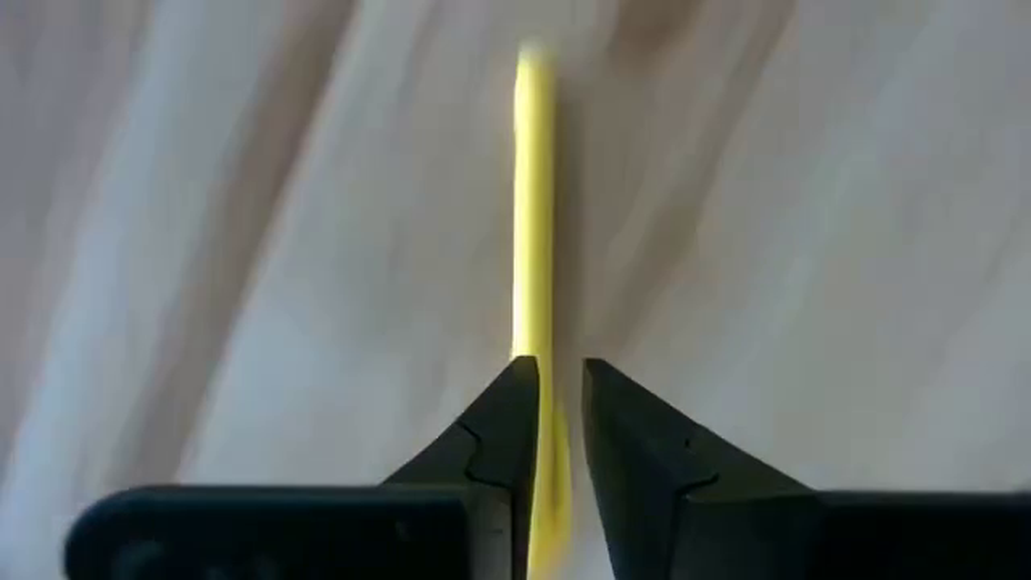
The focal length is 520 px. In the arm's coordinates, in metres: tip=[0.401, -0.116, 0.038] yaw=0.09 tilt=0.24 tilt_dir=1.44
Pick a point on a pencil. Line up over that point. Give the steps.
Pencil: pixel (535, 210)
Going straight down, the gripper lands at: (551, 352)
Error right in the picture ~ -0.005 m
Error up in the picture ~ 0.037 m
Picture right, in the arm's axes = (cos(yaw), sin(yaw)) = (cos(0.09), sin(0.09)) = (0.996, 0.090)
Picture up, in the arm's axes = (-sin(yaw), cos(yaw)) = (-0.090, 0.996)
Move = error right * picture right + error up * picture up = -0.005 * (0.996, 0.090) + 0.037 * (-0.090, 0.996) = (-0.008, 0.036) m
Target = tip + move = (0.401, -0.116) + (-0.008, 0.036) = (0.393, -0.080) m
Length of the move = sqrt((-0.008)**2 + 0.036**2) = 0.037 m
Already lined up (within 0.02 m)? 0.037 >= 0.02, so no
